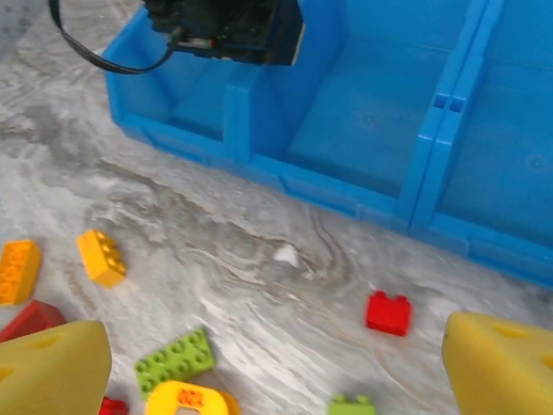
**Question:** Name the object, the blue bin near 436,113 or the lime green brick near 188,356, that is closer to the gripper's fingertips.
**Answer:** The blue bin

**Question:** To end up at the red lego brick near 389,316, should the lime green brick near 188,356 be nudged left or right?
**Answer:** Right

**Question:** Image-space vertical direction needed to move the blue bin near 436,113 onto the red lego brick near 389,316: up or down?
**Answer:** Down

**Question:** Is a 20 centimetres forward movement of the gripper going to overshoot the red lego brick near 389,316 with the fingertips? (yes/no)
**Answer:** Yes

